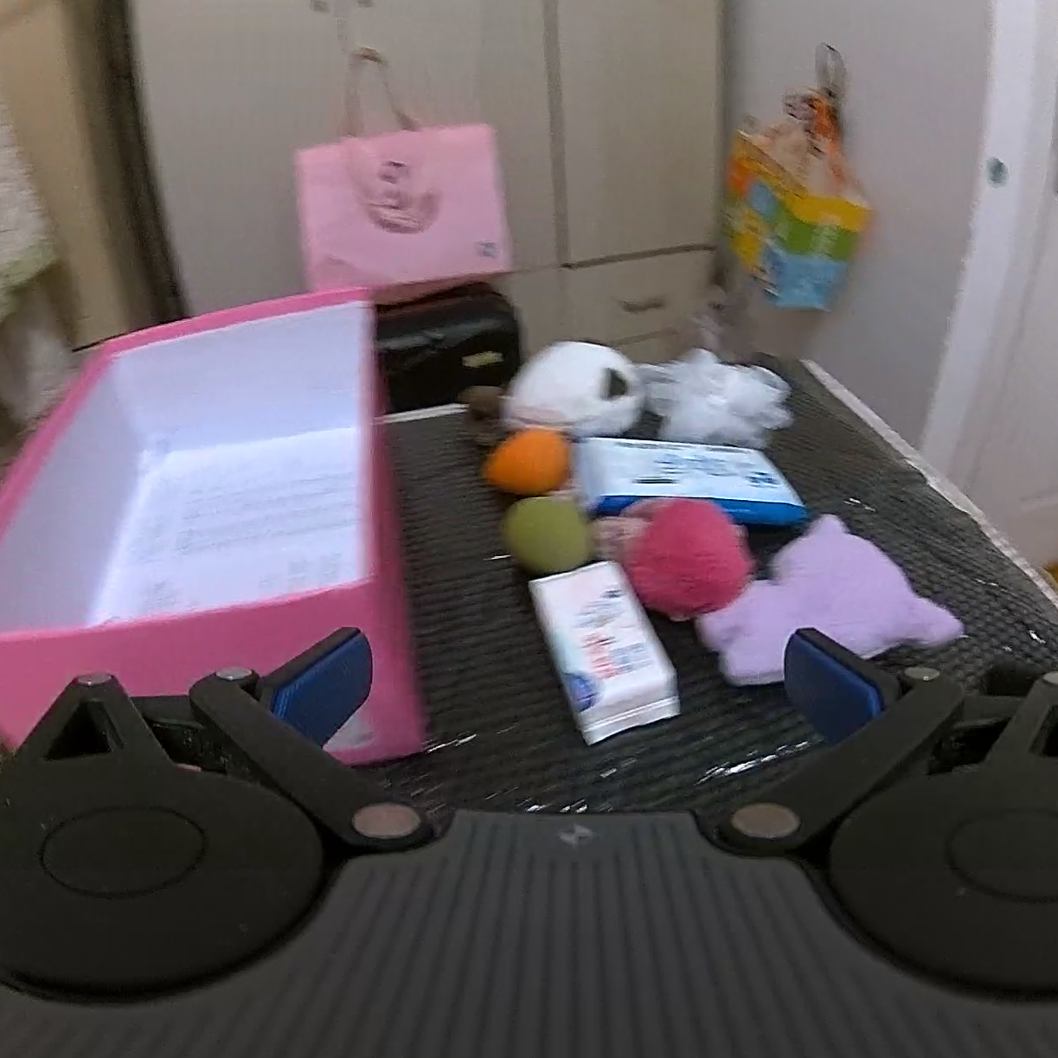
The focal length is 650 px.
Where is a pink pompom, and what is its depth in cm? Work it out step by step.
Position in the image: (683, 560)
Endpoints: (624, 566), (749, 550)
Apparent span = sqrt((749 - 624)**2 + (566 - 550)**2) = 126 px
Real span ~ 6.1 cm
Depth = focal length * real span / apparent span = 650 * 6.1 / 126 = 31.5 cm
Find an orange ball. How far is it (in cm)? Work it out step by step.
Position in the image: (527, 460)
Endpoints: (484, 462), (570, 462)
Apparent span = 570 - 484 = 86 px
Real span ~ 5.3 cm
Depth = focal length * real span / apparent span = 650 * 5.3 / 86 = 40.1 cm
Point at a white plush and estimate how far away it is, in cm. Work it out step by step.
Position in the image: (577, 385)
Endpoints: (512, 381), (644, 399)
Apparent span = sqrt((644 - 512)**2 + (399 - 381)**2) = 133 px
Real span ~ 8.5 cm
Depth = focal length * real span / apparent span = 650 * 8.5 / 133 = 41.5 cm
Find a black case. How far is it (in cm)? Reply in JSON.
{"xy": [452, 346], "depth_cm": 94.8}
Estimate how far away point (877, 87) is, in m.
0.715
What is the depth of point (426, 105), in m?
0.918
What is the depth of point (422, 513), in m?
0.388
